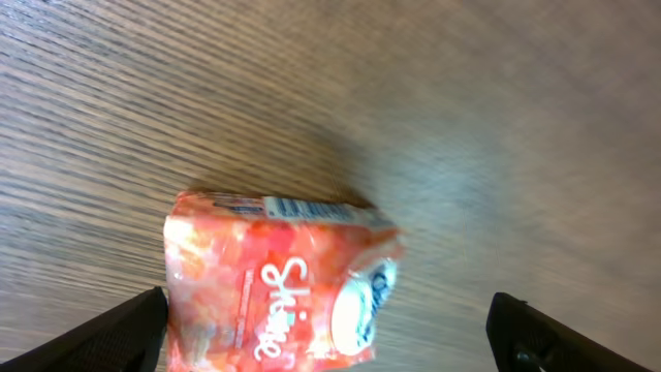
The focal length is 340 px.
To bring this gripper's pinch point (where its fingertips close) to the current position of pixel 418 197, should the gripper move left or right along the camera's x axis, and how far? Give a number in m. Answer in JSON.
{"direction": "right", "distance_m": 0.037}

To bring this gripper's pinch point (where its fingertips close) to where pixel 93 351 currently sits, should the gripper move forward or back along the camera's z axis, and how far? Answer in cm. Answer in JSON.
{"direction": "back", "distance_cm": 2.9}

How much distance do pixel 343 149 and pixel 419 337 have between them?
0.356ft

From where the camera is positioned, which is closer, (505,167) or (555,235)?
(505,167)

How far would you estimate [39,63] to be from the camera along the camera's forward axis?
89 millimetres

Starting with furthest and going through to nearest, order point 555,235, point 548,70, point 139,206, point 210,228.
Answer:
point 555,235 > point 548,70 > point 139,206 > point 210,228

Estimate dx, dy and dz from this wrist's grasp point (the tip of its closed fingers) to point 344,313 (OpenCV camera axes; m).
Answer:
(0.005, 0.004, 0.007)

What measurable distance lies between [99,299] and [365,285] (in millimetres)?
93

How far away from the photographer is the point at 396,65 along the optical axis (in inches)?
4.46

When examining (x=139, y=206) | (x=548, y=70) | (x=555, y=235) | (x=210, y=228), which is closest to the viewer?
(x=210, y=228)

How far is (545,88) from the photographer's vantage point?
0.132 metres

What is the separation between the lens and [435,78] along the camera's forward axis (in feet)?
0.388

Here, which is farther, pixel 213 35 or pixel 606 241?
pixel 606 241

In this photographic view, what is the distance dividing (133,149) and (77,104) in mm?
18

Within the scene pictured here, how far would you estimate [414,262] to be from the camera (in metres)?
0.148

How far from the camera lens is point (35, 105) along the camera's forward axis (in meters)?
0.092

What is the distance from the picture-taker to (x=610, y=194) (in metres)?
0.164

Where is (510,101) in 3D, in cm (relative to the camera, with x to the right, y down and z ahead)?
(7.1, -3.2, 13.0)

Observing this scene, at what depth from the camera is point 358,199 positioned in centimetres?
12.9

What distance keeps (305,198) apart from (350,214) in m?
0.018

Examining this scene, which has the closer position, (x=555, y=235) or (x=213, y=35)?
(x=213, y=35)

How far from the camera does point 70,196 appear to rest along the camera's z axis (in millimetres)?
102

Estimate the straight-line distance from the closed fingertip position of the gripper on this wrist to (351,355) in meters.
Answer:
0.025

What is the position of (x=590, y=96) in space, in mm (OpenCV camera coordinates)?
(110, -37, 139)

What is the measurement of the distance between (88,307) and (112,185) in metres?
0.048

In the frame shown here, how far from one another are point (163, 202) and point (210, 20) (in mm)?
59

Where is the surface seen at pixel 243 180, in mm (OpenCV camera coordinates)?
(-29, -1, 114)
